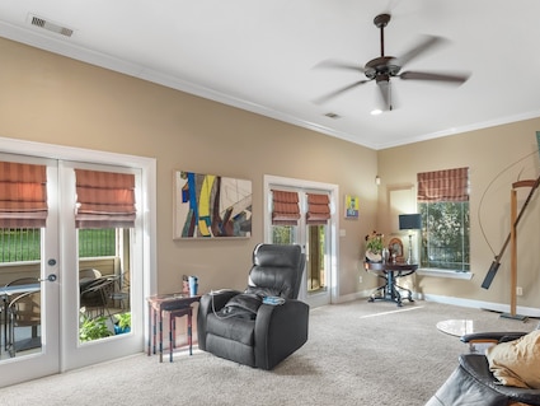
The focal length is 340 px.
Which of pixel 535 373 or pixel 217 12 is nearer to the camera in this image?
pixel 535 373

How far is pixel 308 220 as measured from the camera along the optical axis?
5513 mm

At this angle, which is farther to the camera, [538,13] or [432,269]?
[432,269]

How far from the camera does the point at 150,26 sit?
2996 mm

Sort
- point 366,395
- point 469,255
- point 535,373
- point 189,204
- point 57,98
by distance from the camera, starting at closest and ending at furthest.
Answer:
point 535,373, point 366,395, point 57,98, point 189,204, point 469,255

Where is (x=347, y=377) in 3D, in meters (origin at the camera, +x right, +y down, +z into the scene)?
(0.68, 1.52, 2.87)

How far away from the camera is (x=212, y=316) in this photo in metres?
3.35

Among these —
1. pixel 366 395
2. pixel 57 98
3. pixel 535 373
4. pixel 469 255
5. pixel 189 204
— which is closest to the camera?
pixel 535 373

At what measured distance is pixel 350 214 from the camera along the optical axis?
6119mm

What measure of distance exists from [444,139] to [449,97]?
167 centimetres

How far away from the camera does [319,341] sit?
3.79m

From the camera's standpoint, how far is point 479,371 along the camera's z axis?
6.37ft

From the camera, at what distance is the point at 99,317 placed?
11.0ft

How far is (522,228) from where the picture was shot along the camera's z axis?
196 inches

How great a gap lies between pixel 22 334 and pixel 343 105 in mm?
4393

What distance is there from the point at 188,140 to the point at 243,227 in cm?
125

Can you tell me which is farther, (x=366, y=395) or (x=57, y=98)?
(x=57, y=98)

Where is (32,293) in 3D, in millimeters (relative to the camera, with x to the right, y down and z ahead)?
(-2068, 795, 2981)

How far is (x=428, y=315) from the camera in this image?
16.3 feet

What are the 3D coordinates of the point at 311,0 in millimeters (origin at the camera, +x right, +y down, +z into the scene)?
(314, -1482, 2674)

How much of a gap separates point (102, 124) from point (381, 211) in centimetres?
514

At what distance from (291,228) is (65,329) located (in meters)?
3.27

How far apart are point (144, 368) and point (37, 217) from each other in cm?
164
